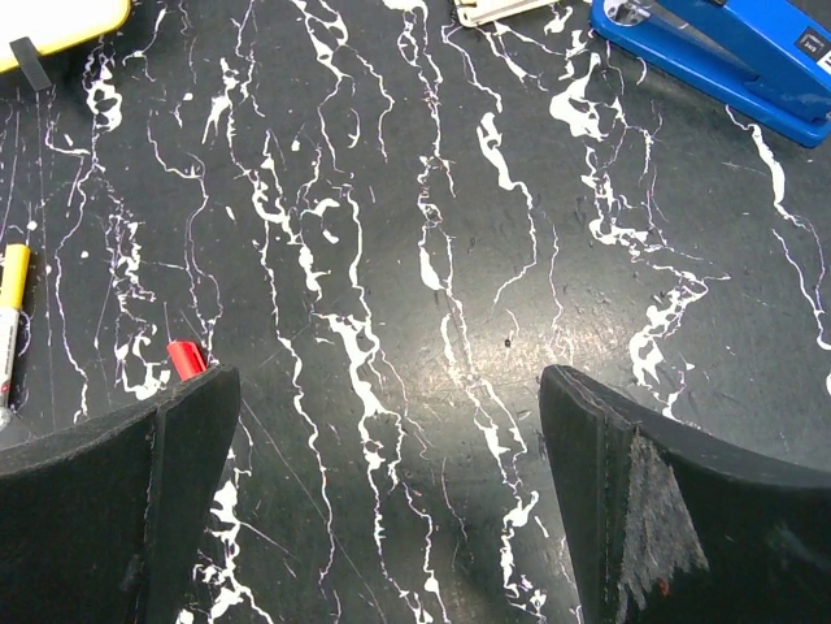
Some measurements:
right or left: the yellow cap seen at 16,263 position relative to gripper in the photo? Answer: left
Looking at this image, if the gripper moves 9 centimeters forward, will the fingertips travel beyond the yellow cap seen at 16,263? Yes or no? Answer: no
Please state whether the blue stapler is down or up from the red pen cap seen at 186,354 in the image frame. Answer: up
Please say whether the red pen cap seen at 186,354 appears left or right of the blue stapler in the photo. Answer: left
